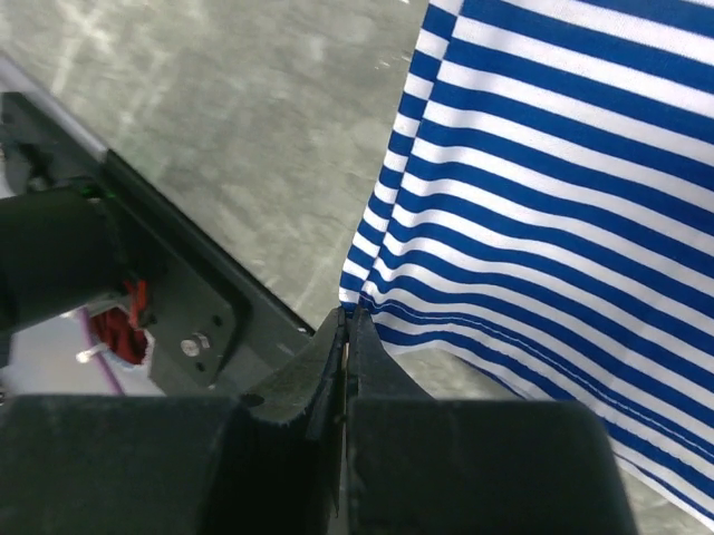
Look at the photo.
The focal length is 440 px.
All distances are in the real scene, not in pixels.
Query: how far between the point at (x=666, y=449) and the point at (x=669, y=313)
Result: About 47 millimetres
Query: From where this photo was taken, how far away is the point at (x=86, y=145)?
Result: About 239 millimetres
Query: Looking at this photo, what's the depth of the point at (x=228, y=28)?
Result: About 166 millimetres
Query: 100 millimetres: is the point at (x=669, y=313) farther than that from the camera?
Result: Yes
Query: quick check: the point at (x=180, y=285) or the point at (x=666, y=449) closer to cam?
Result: The point at (x=666, y=449)
